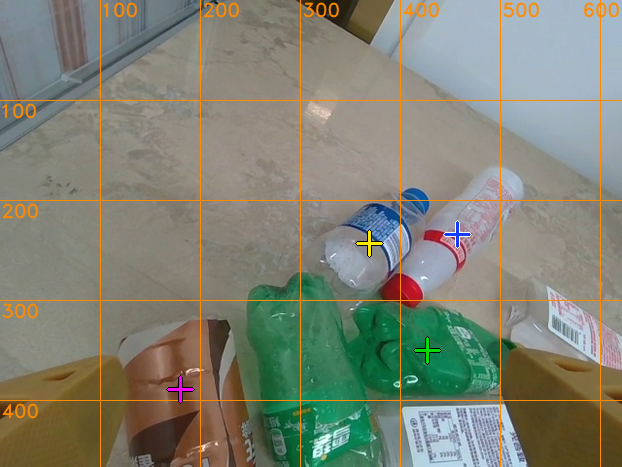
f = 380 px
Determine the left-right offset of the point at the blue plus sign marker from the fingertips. 0.128 metres to the right
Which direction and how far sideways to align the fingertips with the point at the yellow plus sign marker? 0.043 metres to the right
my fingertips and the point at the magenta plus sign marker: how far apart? 0.107 metres
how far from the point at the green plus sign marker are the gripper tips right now 0.181 metres
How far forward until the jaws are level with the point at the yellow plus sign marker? 0.170 metres
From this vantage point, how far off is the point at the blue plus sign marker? 0.329 metres
